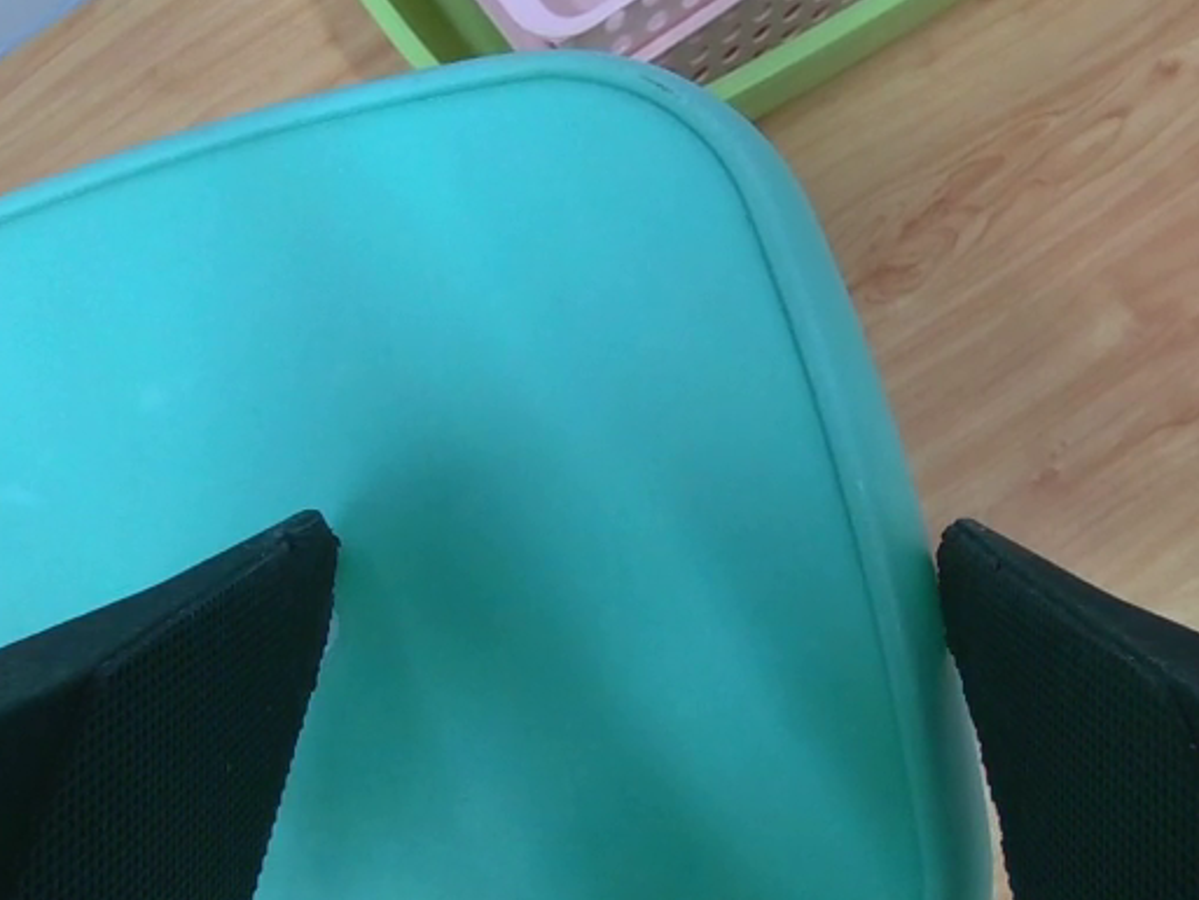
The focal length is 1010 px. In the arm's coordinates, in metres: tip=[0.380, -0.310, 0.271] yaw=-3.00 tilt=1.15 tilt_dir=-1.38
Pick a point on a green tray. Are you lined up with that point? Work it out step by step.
Green tray: pixel (435, 26)
Where the gripper would land, going straight down: (632, 537)
Offset right in the picture ≈ -0.106 m
Offset up in the picture ≈ 0.229 m
Picture right, in the arm's axes = (cos(yaw), sin(yaw)) = (cos(-3.00), sin(-3.00)) = (-0.990, -0.141)
Picture up, in the arm's axes = (-sin(yaw), cos(yaw)) = (0.141, -0.990)
Move = offset right × picture right + offset up × picture up = -0.106 × (-0.990, -0.141) + 0.229 × (0.141, -0.990) = (0.137, -0.212) m
Goal = tip + move = (0.380, -0.310) + (0.137, -0.212) = (0.517, -0.522) m
Length of the move = √(0.137² + (-0.212)²) = 0.252 m
Lined up (within 0.02 m)? 0.252 ≥ 0.02, so no
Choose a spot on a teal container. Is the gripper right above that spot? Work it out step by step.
Teal container: pixel (435, 307)
Where the gripper would land, going straight down: (632, 537)
Offset right in the picture ≈ -0.029 m
Offset up in the picture ≈ 0.033 m
Picture right, in the arm's axes = (cos(yaw), sin(yaw)) = (cos(-3.00), sin(-3.00)) = (-0.990, -0.141)
Picture up, in the arm's axes = (-sin(yaw), cos(yaw)) = (0.141, -0.990)
Move = offset right × picture right + offset up × picture up = -0.029 × (-0.990, -0.141) + 0.033 × (0.141, -0.990) = (0.033, -0.029) m
Goal = tip + move = (0.380, -0.310) + (0.033, -0.029) = (0.413, -0.339) m
Length of the move = √(0.033² + (-0.029)²) = 0.044 m
Lined up (within 0.02 m)? 0.044 ≥ 0.02, so no
